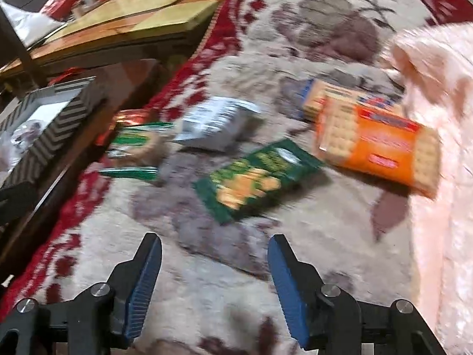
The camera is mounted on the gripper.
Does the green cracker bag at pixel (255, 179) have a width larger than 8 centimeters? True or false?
false
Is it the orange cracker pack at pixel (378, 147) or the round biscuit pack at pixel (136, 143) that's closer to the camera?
the orange cracker pack
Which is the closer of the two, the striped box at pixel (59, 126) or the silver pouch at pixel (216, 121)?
the silver pouch
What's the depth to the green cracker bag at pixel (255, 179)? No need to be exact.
19 centimeters
